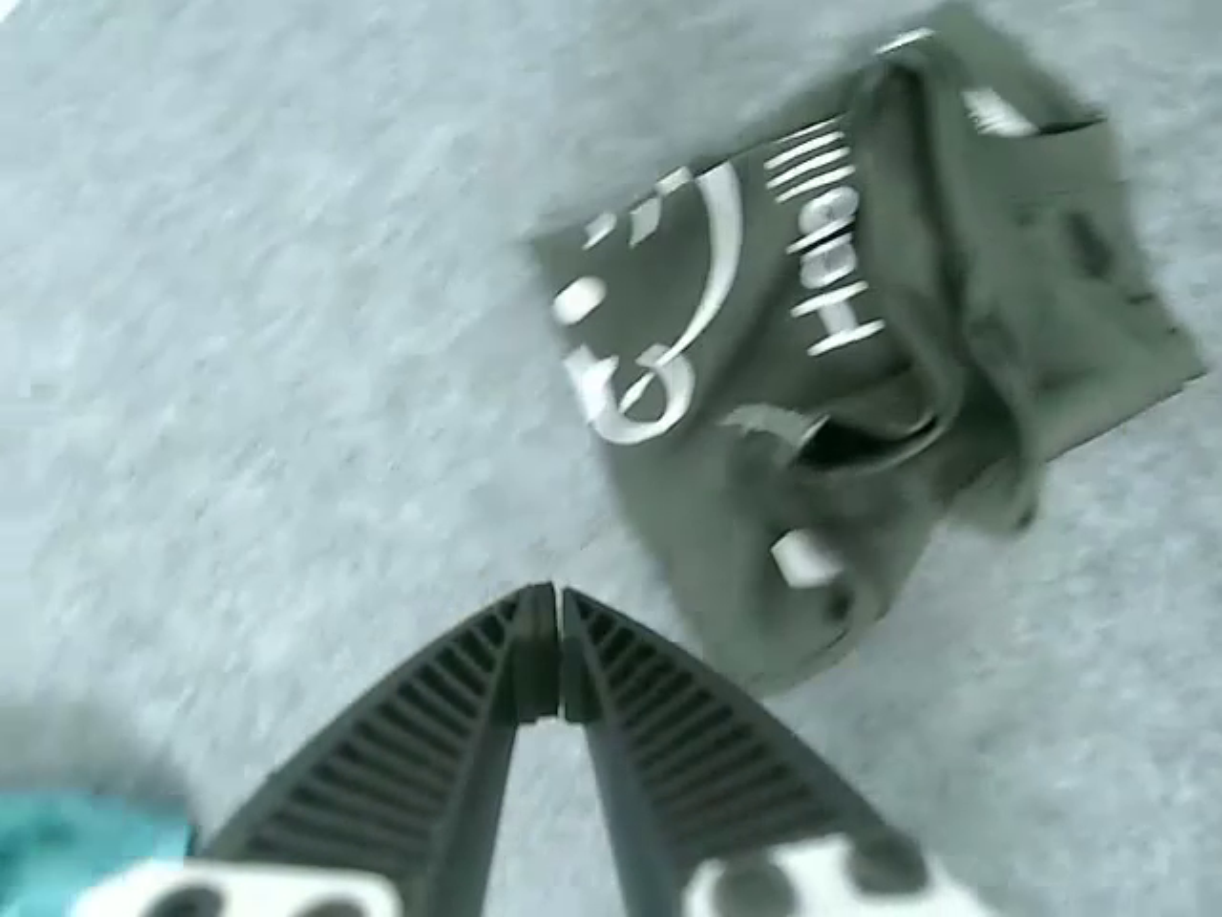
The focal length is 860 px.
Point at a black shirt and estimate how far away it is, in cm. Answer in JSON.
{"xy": [858, 363], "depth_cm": 26.0}
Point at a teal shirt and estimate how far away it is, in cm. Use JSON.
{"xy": [77, 839], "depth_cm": 27.8}
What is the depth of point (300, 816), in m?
0.084
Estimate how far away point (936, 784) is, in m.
0.269
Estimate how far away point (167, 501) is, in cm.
31.4
